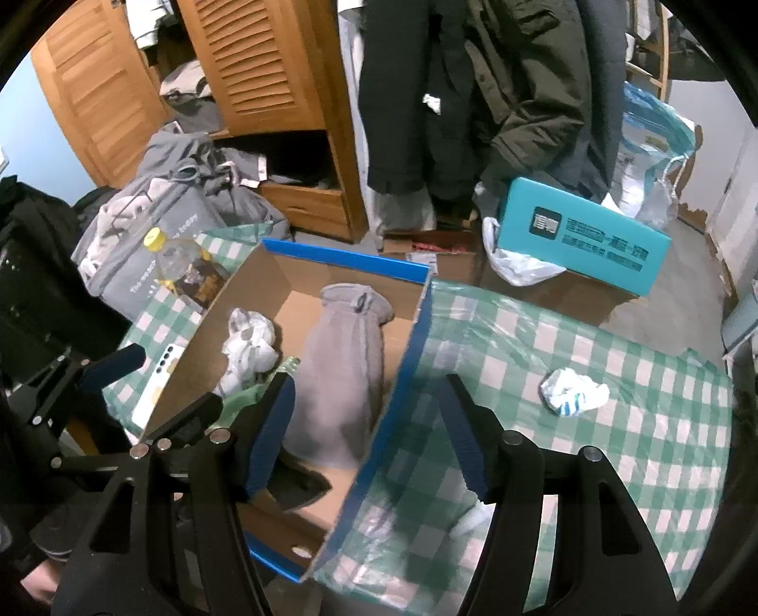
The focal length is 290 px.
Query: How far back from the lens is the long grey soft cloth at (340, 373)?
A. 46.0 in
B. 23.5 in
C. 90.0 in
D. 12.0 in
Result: D.
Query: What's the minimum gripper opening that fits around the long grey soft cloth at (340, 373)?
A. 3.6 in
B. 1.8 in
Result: A.
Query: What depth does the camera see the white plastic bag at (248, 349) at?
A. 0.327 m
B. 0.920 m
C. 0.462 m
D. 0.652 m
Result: A.
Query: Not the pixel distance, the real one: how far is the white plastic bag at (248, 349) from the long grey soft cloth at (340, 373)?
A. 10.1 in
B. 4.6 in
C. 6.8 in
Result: B.
